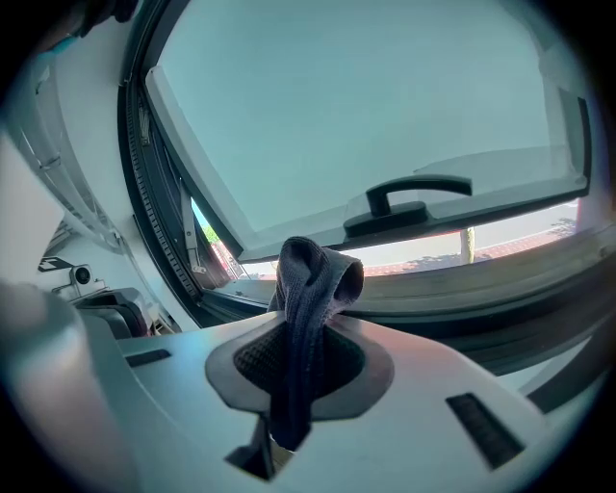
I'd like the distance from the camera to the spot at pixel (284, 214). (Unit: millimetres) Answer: 299 millimetres.
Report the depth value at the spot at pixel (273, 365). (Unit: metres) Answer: 0.075 metres.
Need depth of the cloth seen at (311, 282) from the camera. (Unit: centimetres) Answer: 9.1 centimetres.
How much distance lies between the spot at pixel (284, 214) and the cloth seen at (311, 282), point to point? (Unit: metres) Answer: 0.230 metres.
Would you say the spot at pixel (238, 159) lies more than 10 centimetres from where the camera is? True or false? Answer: True.
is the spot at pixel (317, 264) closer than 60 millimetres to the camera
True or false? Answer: False.
